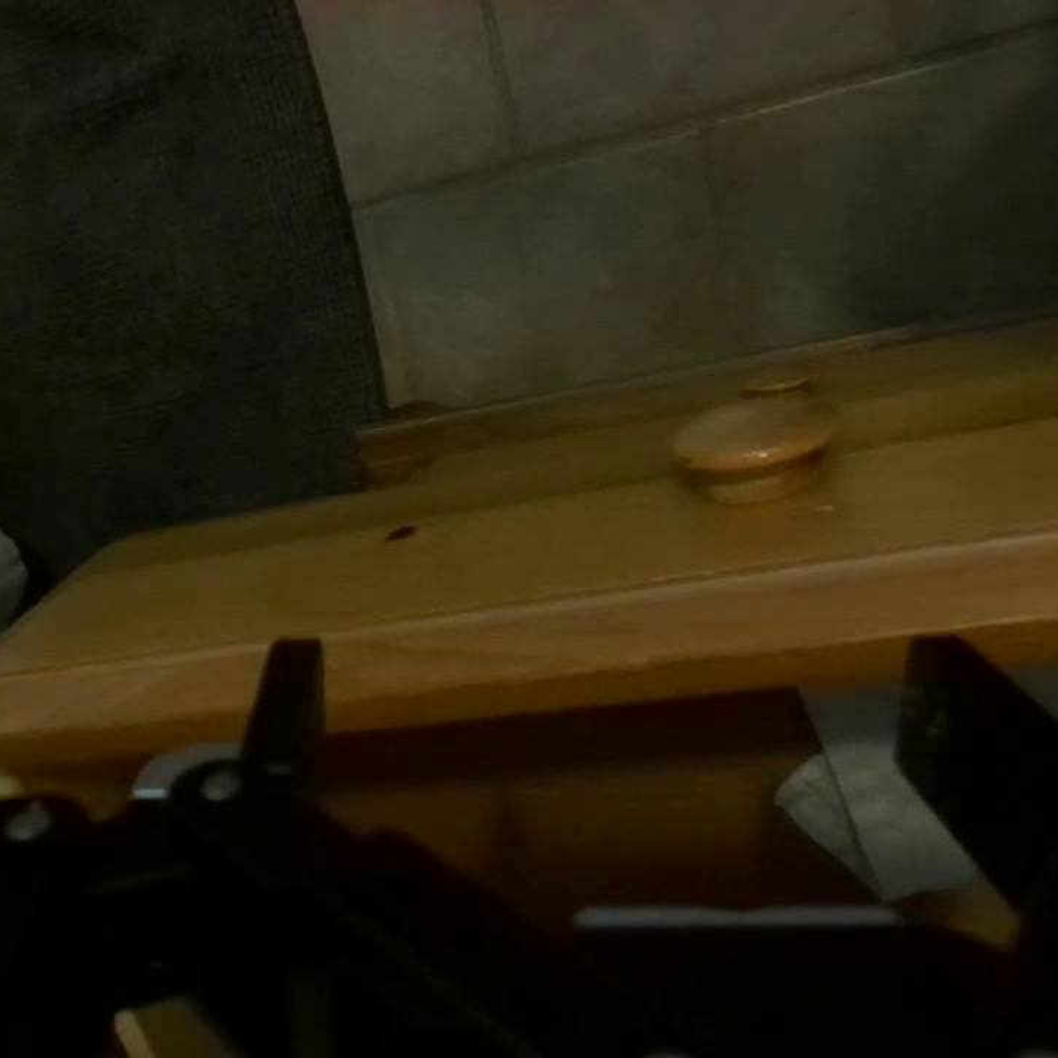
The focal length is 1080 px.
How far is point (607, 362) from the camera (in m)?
0.953
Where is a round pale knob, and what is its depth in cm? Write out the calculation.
Pixel: (751, 445)
Endpoints: (699, 487), (823, 403)
Span in the image = √((823 − 699)² + (487 − 403)²) = 150 px
Real span ≈ 4.2 cm
Depth = focal length × real span ÷ span in the image = 1080 × 4.2 ÷ 150 = 30.2 cm
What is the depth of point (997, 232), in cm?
82.3
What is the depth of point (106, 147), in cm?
99.0
